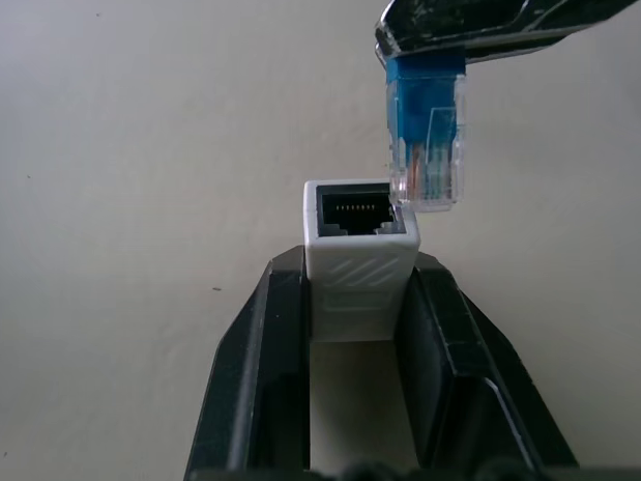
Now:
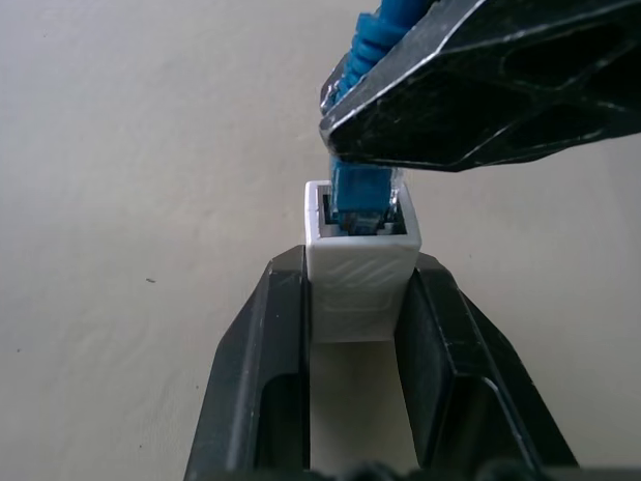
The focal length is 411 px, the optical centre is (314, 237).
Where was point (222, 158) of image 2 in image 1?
[241, 149]
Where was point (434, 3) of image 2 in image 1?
out of view
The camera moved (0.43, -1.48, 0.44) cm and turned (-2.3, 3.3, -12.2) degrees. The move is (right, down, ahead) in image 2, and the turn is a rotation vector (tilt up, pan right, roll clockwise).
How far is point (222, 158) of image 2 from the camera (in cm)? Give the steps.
Same point in image 1: (241, 149)
Lens distortion: small
With the camera's turn undone = (241, 149) rotated by (2.3, -3.3, 12.2) degrees = (238, 114)
Parallax in y = 114 − 158 = -44 px
Pixels from centre = 114 − 237 = -123 px
Depth = (focal length × move down − pixels from centre × move ahead) / parallax = (411 × (-1.48) − (-123) × 0.44) / (-44) = (-608.28 − (-54.12)) / (-44) = -554.16 / (-44) = 12.6 cm
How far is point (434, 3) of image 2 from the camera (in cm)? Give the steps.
Same point in image 1: out of view, so can't triangulate
Depth ≈ 5.8 cm
